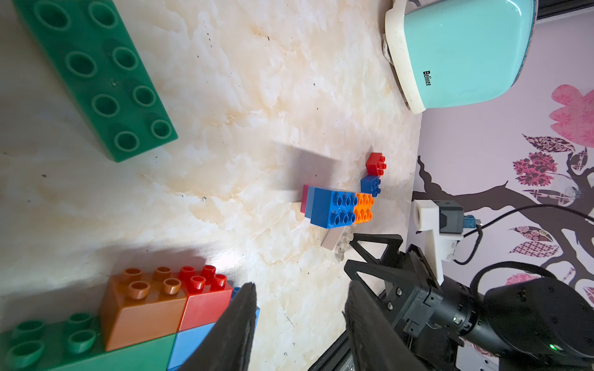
[request] How far left or right of the fingertips is the long green brick near <96, 74>? (in centimeters) Positive means right.
[reply] -8.8
[request] What is the depth value of the long green brick near <96, 74>? (in centimeters)
[reply] 9.0
